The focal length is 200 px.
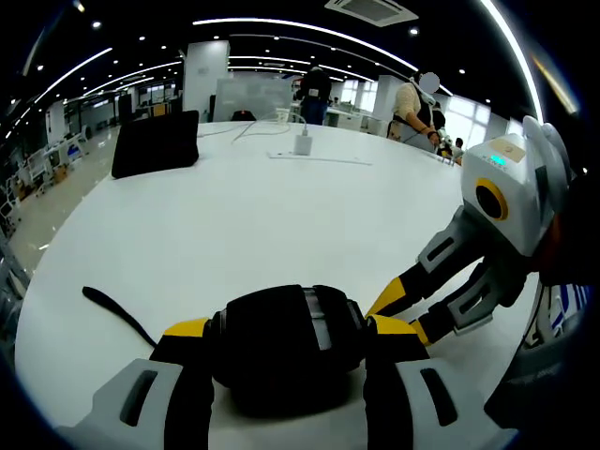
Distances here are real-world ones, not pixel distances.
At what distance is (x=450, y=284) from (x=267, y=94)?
1196mm

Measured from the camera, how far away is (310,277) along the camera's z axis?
0.20 meters

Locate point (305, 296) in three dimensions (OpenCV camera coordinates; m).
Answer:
(0.004, 0.031, 0.086)

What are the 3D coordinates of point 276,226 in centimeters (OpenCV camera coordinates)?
(-2.5, -0.3, 25.6)

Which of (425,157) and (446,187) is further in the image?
(425,157)

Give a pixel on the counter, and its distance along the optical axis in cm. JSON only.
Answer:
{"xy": [245, 207], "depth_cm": 28.0}

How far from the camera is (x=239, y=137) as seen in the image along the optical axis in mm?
609

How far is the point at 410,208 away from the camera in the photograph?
35.7 centimetres

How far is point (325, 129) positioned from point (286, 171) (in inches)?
26.41

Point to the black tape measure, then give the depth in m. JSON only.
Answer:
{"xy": [282, 370], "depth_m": 0.067}

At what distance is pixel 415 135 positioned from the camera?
47.03 inches

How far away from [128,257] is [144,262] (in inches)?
1.16

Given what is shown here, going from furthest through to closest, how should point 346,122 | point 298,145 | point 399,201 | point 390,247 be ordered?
point 346,122 > point 298,145 > point 399,201 > point 390,247

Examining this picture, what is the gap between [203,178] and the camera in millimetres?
342

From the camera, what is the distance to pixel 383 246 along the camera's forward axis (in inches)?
10.12

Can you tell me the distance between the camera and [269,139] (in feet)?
2.03

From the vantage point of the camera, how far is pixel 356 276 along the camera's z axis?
210mm

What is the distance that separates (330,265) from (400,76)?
669.5cm
